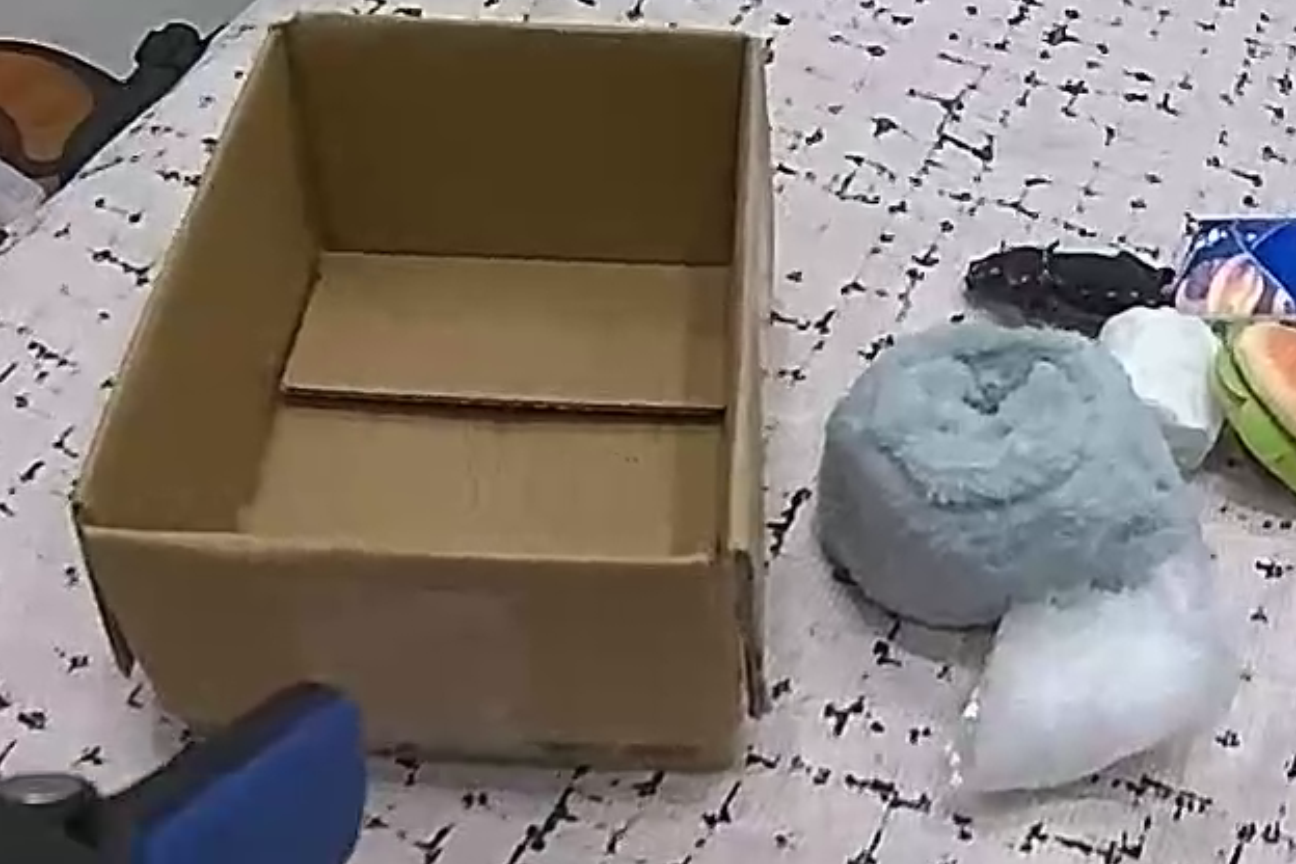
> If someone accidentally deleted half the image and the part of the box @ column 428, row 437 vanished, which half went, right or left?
left
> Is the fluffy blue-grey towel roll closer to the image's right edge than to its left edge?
yes
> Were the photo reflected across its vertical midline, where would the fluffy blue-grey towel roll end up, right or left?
left
